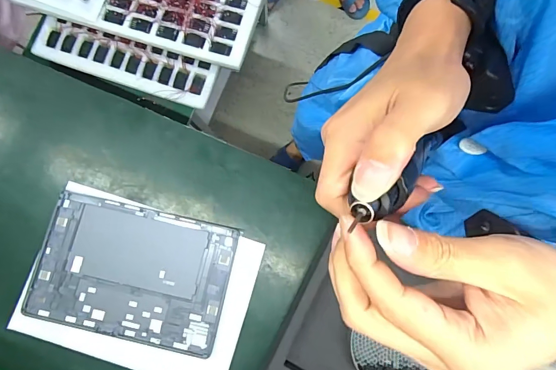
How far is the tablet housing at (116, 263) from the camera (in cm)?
48.6
